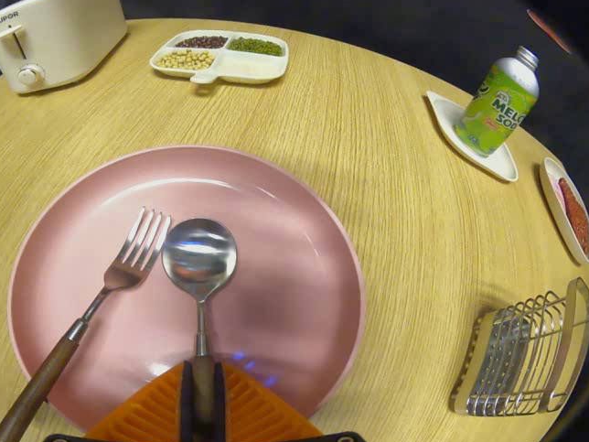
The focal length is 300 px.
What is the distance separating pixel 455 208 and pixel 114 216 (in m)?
0.297

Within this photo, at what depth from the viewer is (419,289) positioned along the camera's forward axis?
0.693 feet

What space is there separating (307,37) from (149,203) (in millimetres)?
446

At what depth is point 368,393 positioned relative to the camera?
163 mm

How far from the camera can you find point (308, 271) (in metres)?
0.187

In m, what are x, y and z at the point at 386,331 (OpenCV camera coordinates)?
(0.069, 0.083, 0.189)

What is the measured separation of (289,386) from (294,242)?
10.3 cm

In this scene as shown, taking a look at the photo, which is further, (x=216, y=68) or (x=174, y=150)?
(x=216, y=68)

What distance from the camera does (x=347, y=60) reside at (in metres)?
0.395

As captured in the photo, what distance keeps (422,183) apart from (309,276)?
167 millimetres

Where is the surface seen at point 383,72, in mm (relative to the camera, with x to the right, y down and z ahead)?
(158, -259, 399)

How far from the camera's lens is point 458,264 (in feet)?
0.765

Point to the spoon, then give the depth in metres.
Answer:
[199,257], 0.169 metres

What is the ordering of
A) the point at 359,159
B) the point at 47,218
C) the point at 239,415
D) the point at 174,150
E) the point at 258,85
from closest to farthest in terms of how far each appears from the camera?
the point at 239,415
the point at 47,218
the point at 174,150
the point at 359,159
the point at 258,85

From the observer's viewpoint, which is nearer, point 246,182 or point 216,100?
point 246,182

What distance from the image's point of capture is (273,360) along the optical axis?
0.155m

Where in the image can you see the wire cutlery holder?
[526, 353]

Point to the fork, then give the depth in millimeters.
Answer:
(56,361), 98 millimeters

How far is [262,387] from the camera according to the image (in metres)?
0.109

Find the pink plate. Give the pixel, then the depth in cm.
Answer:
(288,271), 18.6 cm

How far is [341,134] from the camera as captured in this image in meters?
0.284
